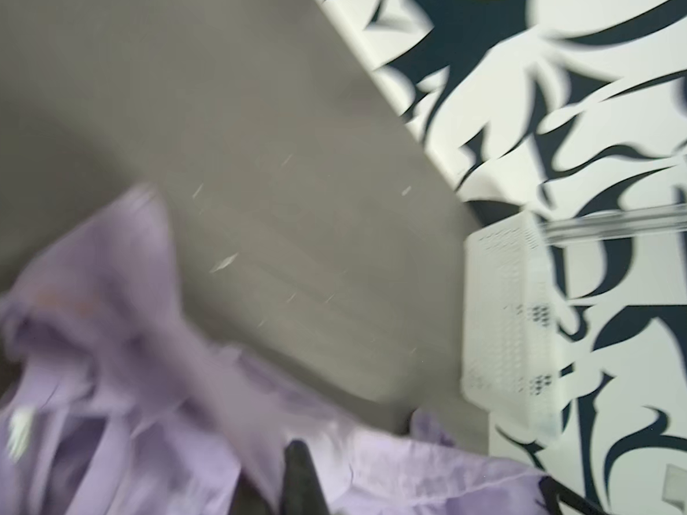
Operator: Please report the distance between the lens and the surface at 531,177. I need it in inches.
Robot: 30.9 inches
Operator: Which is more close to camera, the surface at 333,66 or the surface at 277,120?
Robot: the surface at 277,120
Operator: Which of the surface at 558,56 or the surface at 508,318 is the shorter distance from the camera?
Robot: the surface at 558,56
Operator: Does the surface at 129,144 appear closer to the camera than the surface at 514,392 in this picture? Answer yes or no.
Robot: yes
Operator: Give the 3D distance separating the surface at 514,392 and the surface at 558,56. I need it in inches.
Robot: 17.0 inches
